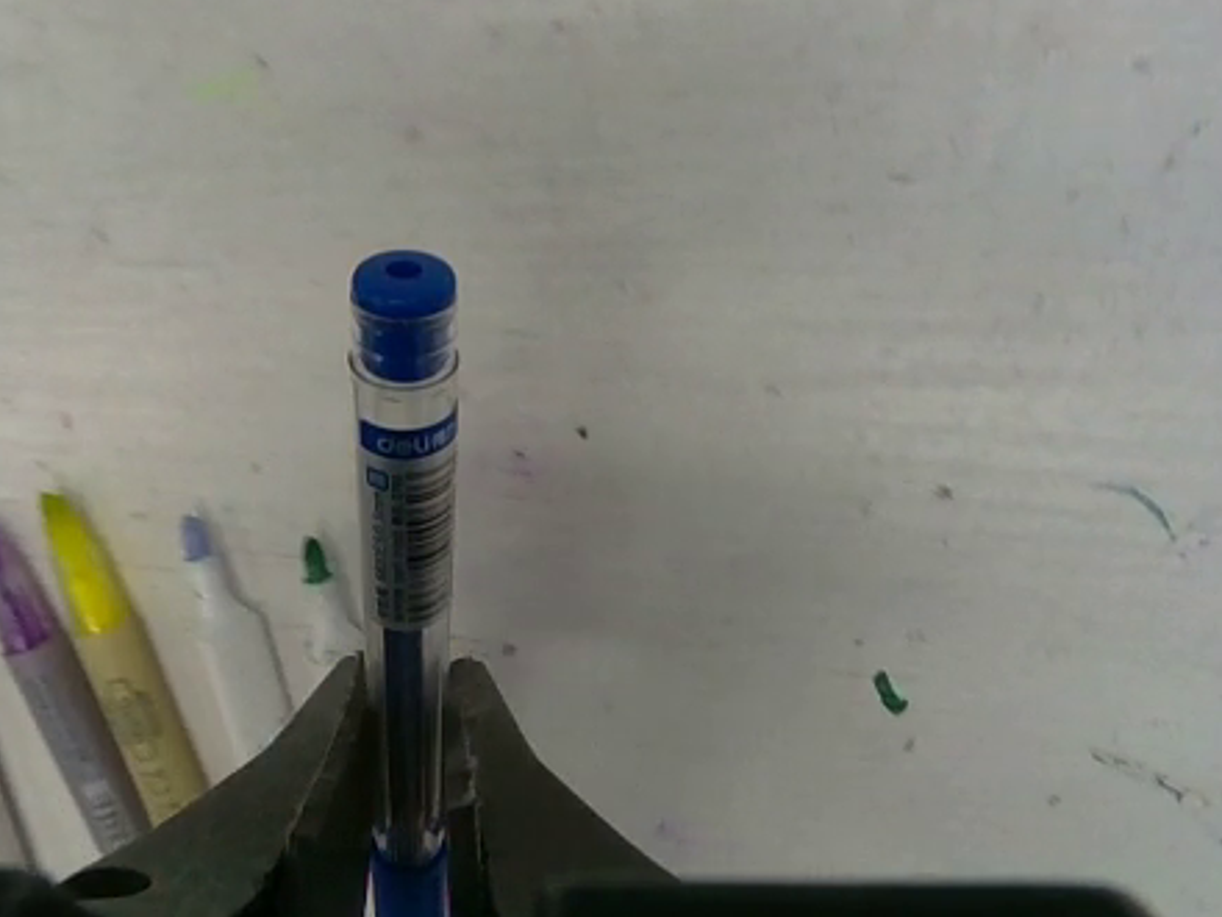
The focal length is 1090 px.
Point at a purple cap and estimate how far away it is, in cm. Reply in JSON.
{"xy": [18, 604], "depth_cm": 19.9}
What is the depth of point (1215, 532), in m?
0.152
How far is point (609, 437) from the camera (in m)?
0.167
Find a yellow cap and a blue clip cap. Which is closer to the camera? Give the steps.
Yellow cap: at (98, 598), depth ~ 19.4 cm
Blue clip cap: at (406, 293), depth ~ 9.6 cm
Depths: 9.6 < 19.4
Closer to the camera: blue clip cap
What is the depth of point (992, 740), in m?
0.173
